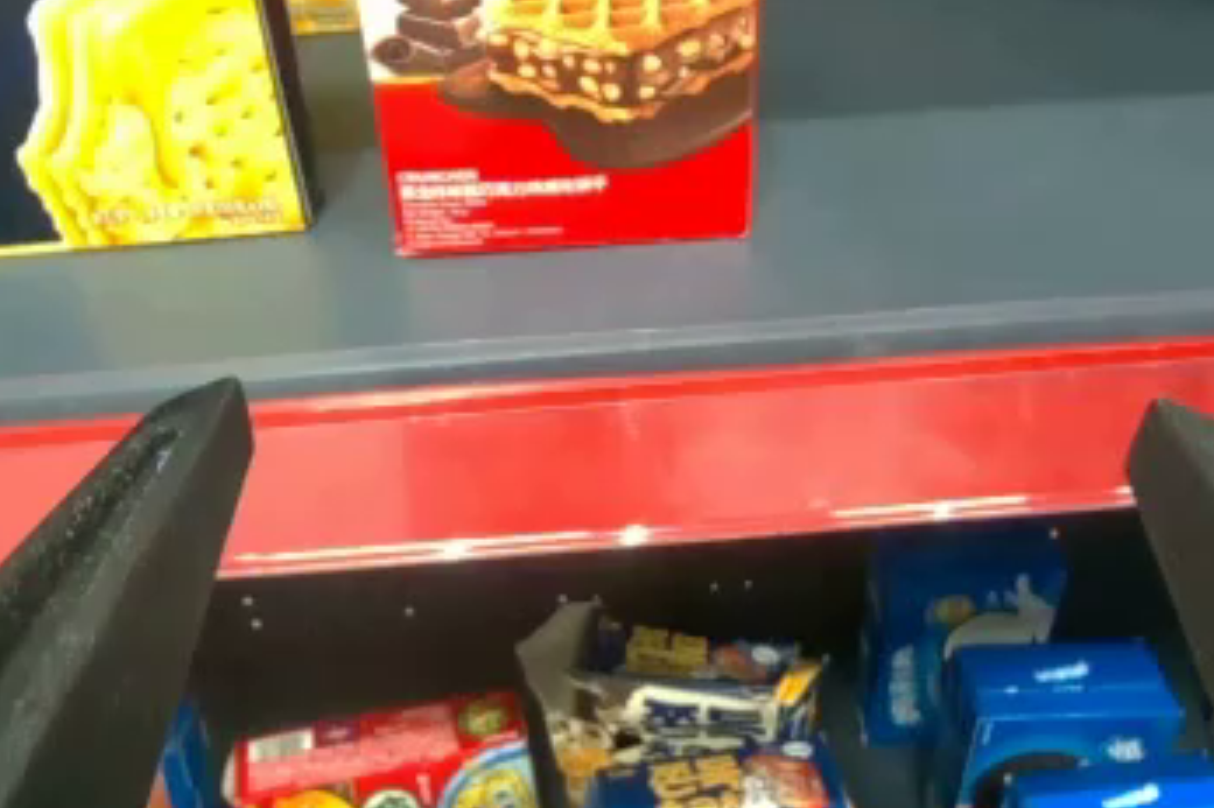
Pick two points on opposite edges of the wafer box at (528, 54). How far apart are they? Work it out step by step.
Physical span ≈ 9.4 cm
Opposite edges: (369, 54), (757, 54)
Span in the image = 757 - 369 = 388 px
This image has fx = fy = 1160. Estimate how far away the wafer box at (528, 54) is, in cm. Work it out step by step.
Distance = focal length × physical span / span in the image = 1160 × 9.4 / 388 = 28.1 cm
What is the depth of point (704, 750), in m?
0.532
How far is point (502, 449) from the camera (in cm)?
26.9
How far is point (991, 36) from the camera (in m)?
0.439
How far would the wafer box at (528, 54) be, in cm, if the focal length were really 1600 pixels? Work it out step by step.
Distance = focal length × physical span / span in the image = 1600 × 9.4 / 388 = 38.8 cm
